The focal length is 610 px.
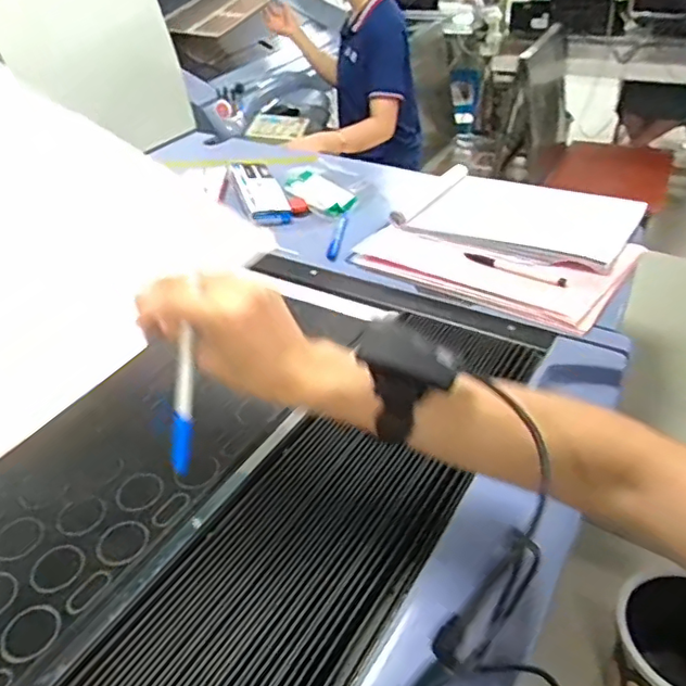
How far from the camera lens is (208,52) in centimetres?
207.1

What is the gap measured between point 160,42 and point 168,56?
0.113ft

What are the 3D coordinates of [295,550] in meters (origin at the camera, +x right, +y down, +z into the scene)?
(-0.038, 0.165, 0.481)

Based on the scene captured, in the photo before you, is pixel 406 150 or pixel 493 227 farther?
pixel 406 150

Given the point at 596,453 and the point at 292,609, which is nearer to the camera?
the point at 596,453

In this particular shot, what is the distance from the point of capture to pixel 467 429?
41.4cm

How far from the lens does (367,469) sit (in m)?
0.47

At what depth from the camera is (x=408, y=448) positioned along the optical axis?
1.495ft

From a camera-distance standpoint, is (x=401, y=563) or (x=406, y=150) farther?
(x=406, y=150)

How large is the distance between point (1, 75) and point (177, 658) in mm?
576

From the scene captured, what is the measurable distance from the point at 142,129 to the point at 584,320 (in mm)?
974

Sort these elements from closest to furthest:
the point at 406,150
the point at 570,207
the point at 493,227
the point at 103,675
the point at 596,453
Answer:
the point at 596,453 < the point at 103,675 < the point at 570,207 < the point at 493,227 < the point at 406,150

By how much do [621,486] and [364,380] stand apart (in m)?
0.18

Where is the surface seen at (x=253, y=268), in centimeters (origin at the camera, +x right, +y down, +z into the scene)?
(-12.8, -10.6, 86.6)

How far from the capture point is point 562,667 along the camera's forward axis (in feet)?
4.26

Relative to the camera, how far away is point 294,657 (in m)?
0.47

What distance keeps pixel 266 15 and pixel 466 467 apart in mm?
2214

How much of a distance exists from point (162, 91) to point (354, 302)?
0.78 m

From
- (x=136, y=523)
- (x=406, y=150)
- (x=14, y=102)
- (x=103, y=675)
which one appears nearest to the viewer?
(x=103, y=675)

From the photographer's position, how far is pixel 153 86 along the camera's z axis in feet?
4.06

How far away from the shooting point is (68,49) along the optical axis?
3.666ft

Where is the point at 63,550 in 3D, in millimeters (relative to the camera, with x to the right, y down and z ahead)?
(-233, 173, 505)

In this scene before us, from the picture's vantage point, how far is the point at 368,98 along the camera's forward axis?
192.8 centimetres
